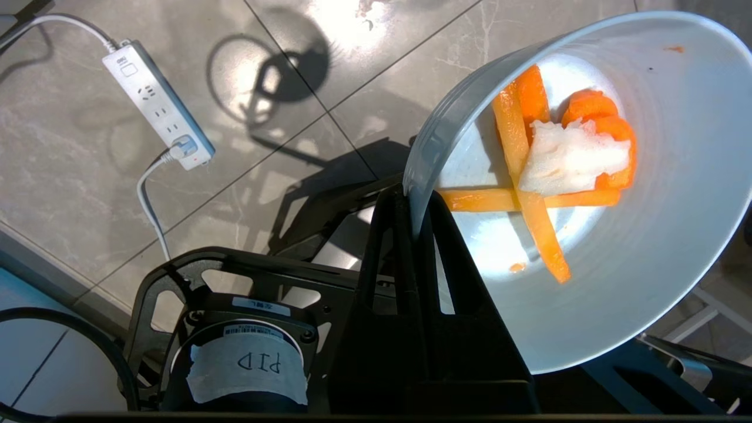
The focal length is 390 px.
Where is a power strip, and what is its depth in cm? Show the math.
Position in the image: (129, 63)
Edge pixels: (145, 117), (176, 93)
Span in pixels = √((176 − 145)² + (117 − 93)²) = 39 px
Actual span ≈ 6.3 cm
Distance = focal length × actual span ÷ span in pixels = 390 × 6.3 ÷ 39 = 63.0 cm
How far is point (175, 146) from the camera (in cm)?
65.2
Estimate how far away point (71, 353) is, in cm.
68.6
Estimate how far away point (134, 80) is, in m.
0.609
